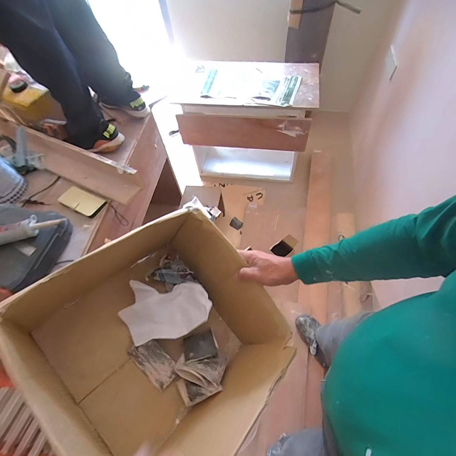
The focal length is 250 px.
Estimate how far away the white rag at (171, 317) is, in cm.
54.3
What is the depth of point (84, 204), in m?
0.89
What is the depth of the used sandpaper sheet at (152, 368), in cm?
54.0
